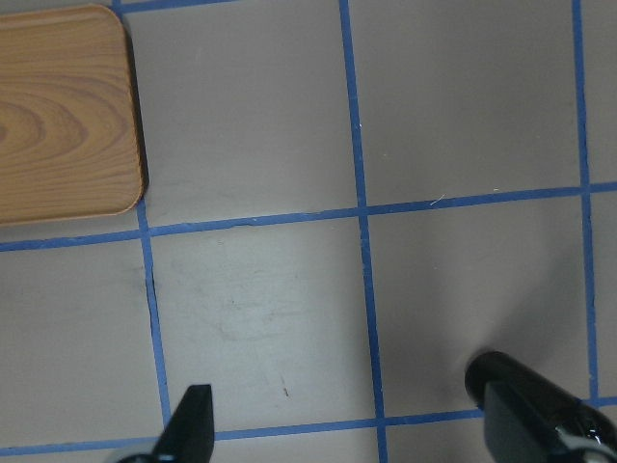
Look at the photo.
the spot at pixel (475,123) depth estimate ... 0.478 meters
the spot at pixel (388,336) distance from lens ... 0.497 meters
real distance the spot at pixel (283,249) to the spot at pixel (279,122) ... 0.138 meters
camera depth of the spot at pixel (157,15) ... 0.475 meters
the spot at pixel (540,238) distance to camera ... 0.486 meters
spatial distance the spot at pixel (388,336) to the spot at pixel (540,238) ... 0.197 meters
the spot at pixel (475,123) ↔ the spot at pixel (137,22) distance ... 0.378 meters
